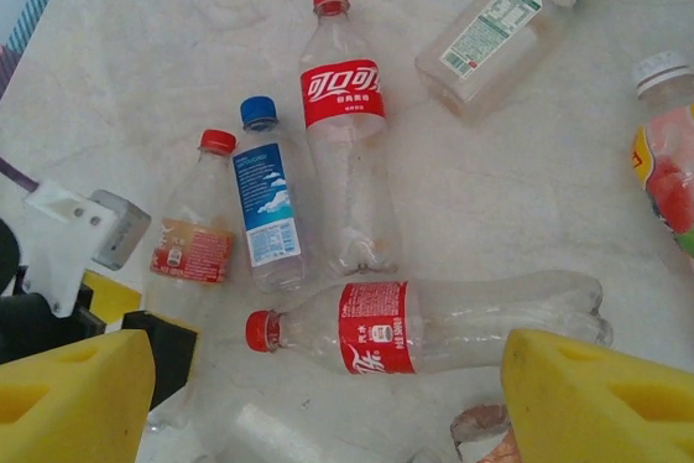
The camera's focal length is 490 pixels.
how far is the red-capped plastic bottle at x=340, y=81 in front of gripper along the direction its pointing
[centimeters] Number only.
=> 29.6
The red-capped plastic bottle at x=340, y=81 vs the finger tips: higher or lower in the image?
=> higher
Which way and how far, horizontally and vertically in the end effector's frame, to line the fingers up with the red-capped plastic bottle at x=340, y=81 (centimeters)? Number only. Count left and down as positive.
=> (-1.3, 2.9)
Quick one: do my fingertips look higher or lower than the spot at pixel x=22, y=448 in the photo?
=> higher
